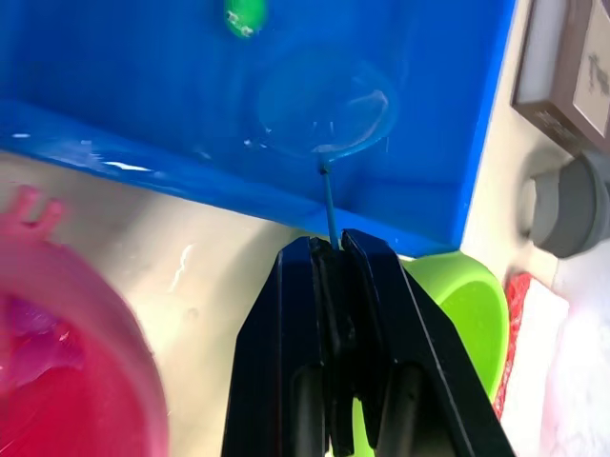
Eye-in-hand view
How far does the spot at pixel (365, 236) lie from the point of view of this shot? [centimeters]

8.4

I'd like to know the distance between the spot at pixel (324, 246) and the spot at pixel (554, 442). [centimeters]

65.6

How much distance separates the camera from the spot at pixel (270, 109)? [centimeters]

19.1

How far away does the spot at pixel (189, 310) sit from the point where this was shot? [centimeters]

19.6

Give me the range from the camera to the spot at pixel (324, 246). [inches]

3.3

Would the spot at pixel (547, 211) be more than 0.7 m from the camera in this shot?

No

